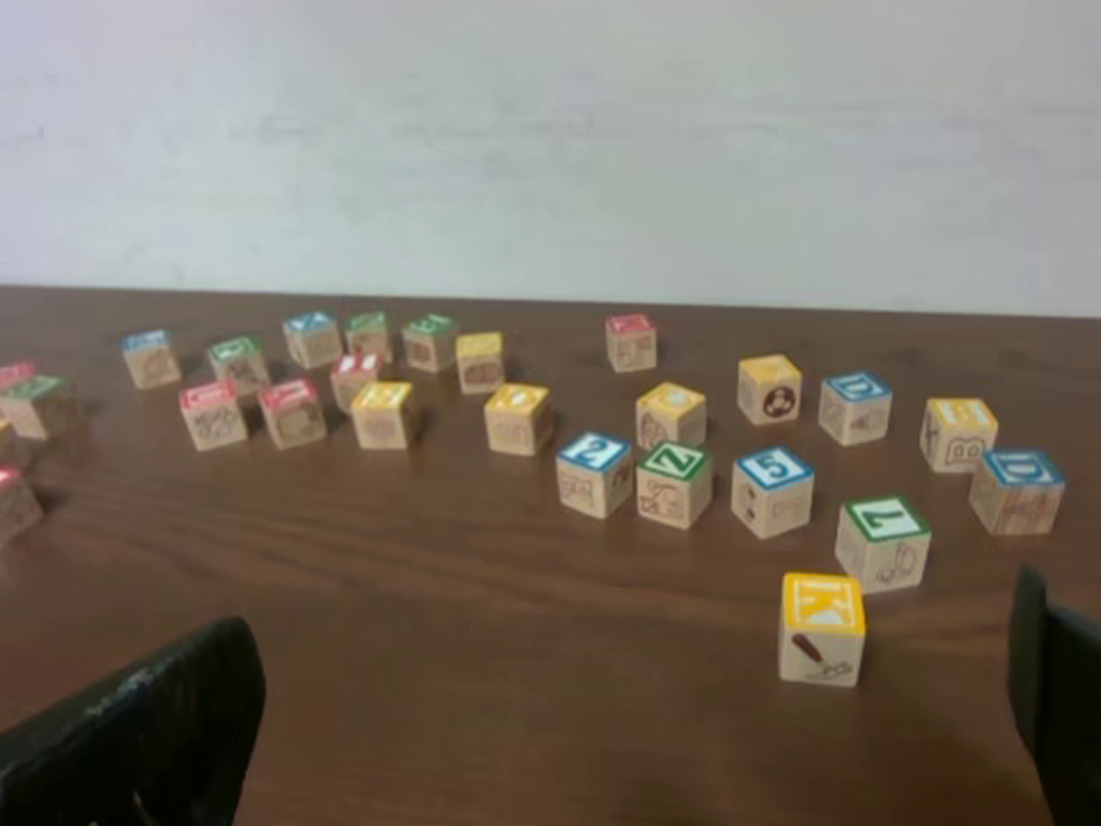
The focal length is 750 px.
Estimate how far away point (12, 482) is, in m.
0.389
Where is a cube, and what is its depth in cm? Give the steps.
Position in the image: (884, 538)
Edge pixels: (835, 550), (929, 539)
Size in pixels = sqrt((929 - 835)^2 + (550 - 539)^2) = 95 px
Actual size: about 4.2 cm
Distance from the camera = focal length * actual size / size in pixels = 750 * 4.2 / 95 = 33.2 cm
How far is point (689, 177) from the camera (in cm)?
57.7
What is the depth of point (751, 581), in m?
0.348
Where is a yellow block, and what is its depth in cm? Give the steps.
Position in the image: (822, 604)
Edge pixels: (783, 600), (860, 607)
Size in pixels = sqrt((860 - 783)^2 + (607 - 600)^2) = 77 px
Actual size: about 3.0 cm
Distance from the camera = focal length * actual size / size in pixels = 750 * 3.0 / 77 = 29.2 cm
